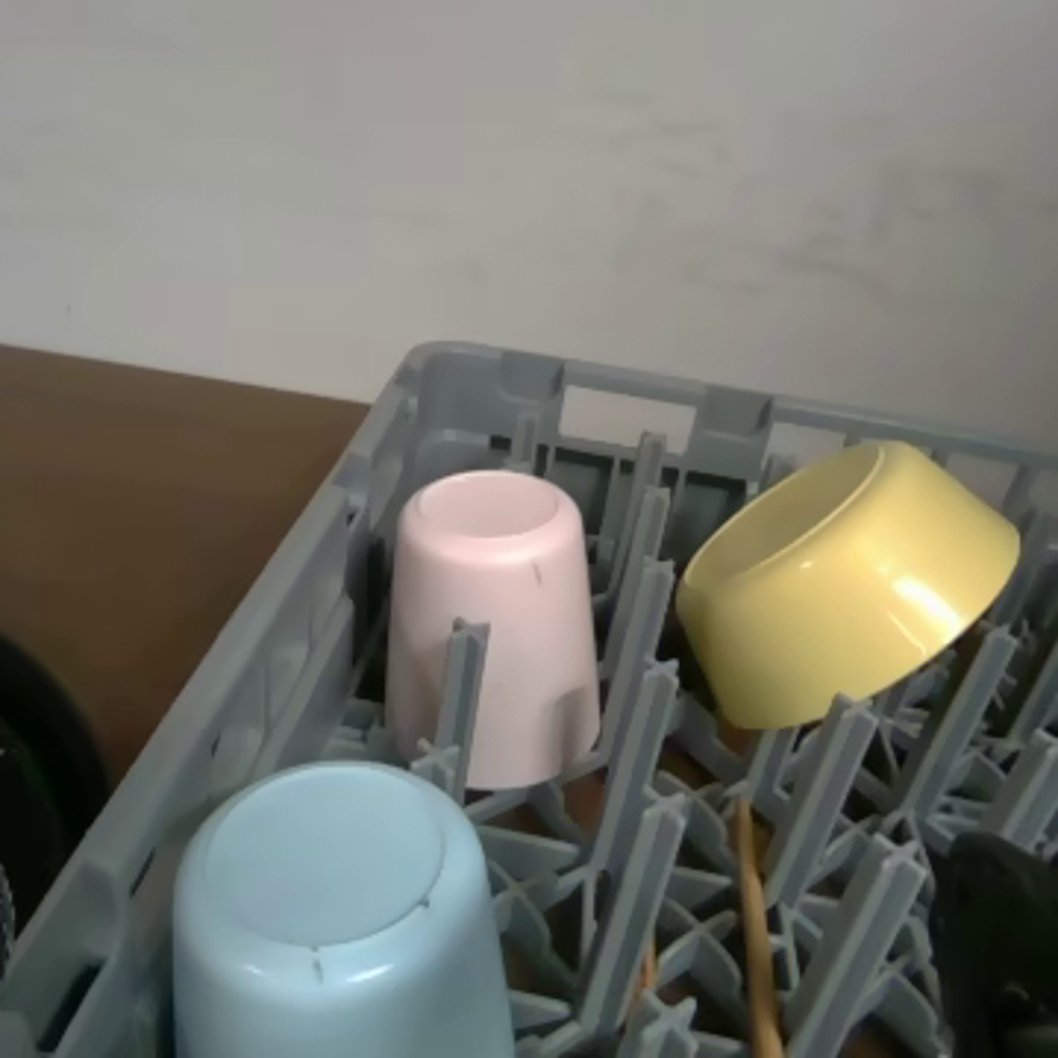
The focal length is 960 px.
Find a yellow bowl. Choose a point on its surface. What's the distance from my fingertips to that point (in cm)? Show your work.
Where the fingertips would meet: at (454, 877), depth ≈ 9.5 cm
Yellow bowl: at (853, 571), depth ≈ 29.3 cm
Ahead = object depth - fingertip depth = 29.3 - 9.5 = 19.8 cm
Right of the fingertips ≈ 12.3 cm
Down from the fingertips ≈ -2.1 cm
Total distance = √(ahead² + right² + down²) = √(19.8² + 12.3² + (-2.1)²) = 23.4 cm
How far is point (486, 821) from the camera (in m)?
0.310
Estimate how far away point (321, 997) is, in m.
0.153
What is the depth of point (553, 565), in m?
0.285
